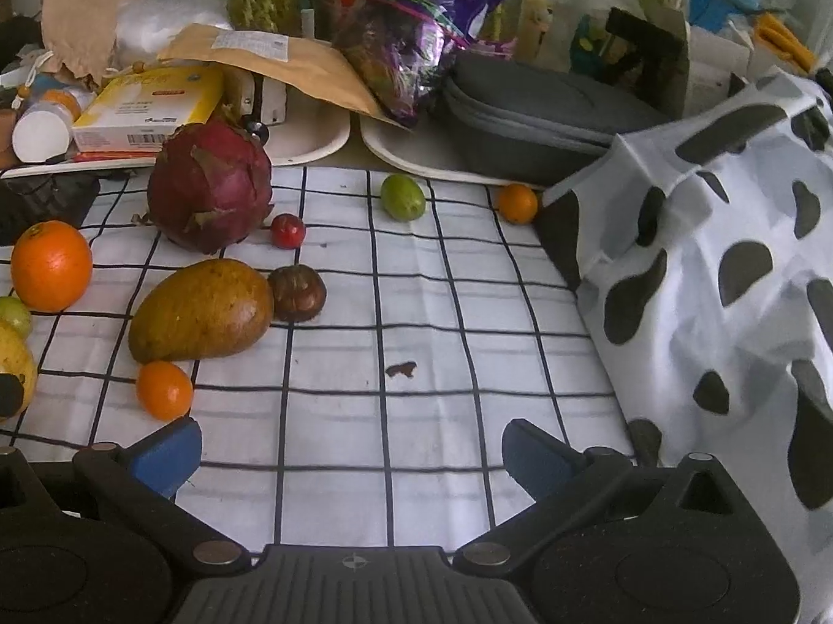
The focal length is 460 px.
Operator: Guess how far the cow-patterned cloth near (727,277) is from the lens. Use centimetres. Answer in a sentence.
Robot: The distance from the camera to the cow-patterned cloth near (727,277) is 20.2 centimetres.
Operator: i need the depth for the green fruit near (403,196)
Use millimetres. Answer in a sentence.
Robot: The green fruit near (403,196) lies at roughly 291 millimetres from the camera.
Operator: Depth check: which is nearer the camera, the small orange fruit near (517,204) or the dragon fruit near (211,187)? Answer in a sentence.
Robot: Comparing how far the small orange fruit near (517,204) and the dragon fruit near (211,187) are from the camera, the nearer is the dragon fruit.
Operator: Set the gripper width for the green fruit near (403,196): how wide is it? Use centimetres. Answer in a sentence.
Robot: The real width of the green fruit near (403,196) is roughly 2.9 centimetres.
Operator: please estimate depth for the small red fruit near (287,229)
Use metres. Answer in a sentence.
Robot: Looking through the camera, the small red fruit near (287,229) is about 0.268 metres away.
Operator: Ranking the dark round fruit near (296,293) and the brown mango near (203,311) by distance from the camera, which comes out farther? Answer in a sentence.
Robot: Checking the dark round fruit near (296,293) against the brown mango near (203,311), the farther from the camera turns out to be the dark round fruit.
